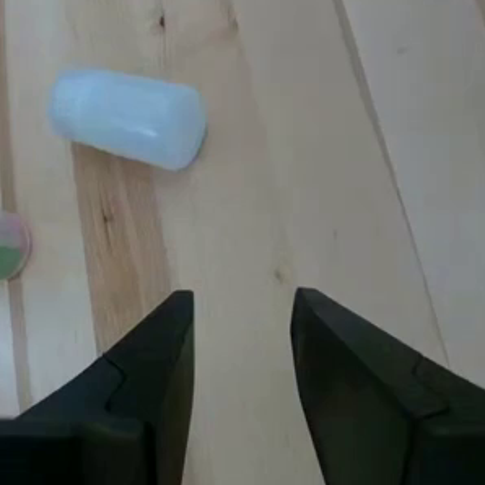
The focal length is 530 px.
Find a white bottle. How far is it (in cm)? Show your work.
Position in the image: (135, 116)
Edge pixels: (51, 96), (204, 134)
Apparent size = sqrt((204 - 51)^2 + (134 - 96)^2) = 158 px
Physical size ≈ 6.6 cm
Depth = focal length * physical size / apparent size = 530 * 6.6 / 158 = 22.1 cm
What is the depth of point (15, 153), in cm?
26.2
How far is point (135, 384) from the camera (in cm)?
6.6
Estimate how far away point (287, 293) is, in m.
0.198
